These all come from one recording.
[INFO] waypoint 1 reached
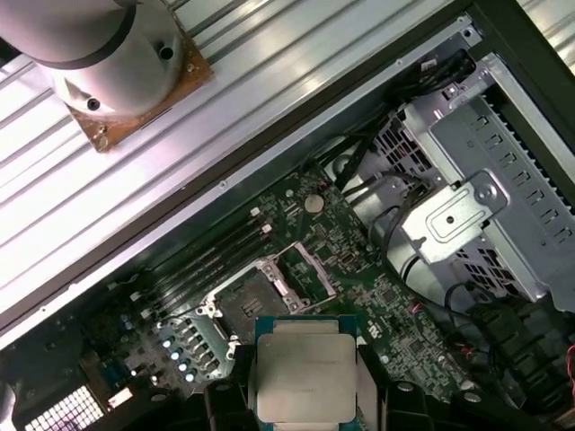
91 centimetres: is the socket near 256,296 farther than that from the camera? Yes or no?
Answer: no
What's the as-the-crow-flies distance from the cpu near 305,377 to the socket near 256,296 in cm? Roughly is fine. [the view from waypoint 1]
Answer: 22
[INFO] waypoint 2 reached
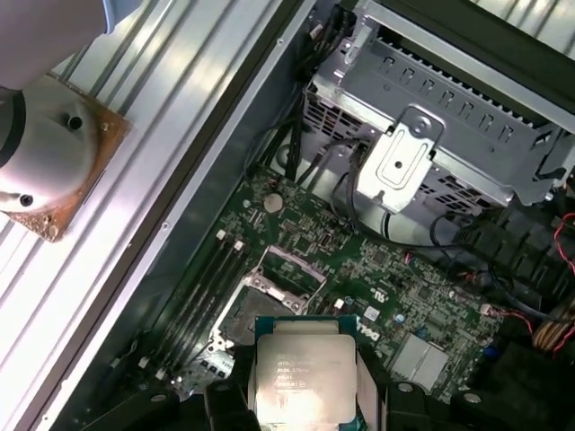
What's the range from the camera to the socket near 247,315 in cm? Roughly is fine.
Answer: 36
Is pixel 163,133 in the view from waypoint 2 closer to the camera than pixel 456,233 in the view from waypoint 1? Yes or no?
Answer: no
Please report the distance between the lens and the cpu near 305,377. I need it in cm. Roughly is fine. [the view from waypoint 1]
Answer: 15
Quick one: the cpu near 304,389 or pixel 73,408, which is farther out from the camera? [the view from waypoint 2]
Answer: pixel 73,408
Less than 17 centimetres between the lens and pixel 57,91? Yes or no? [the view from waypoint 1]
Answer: no
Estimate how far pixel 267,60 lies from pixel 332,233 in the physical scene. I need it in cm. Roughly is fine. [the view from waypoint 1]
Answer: 21
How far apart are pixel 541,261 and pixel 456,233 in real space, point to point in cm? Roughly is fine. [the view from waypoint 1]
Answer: 7
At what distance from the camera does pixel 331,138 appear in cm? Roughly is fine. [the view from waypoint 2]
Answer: 38
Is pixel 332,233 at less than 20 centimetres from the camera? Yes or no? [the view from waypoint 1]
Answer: no
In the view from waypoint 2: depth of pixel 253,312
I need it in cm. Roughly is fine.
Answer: 36
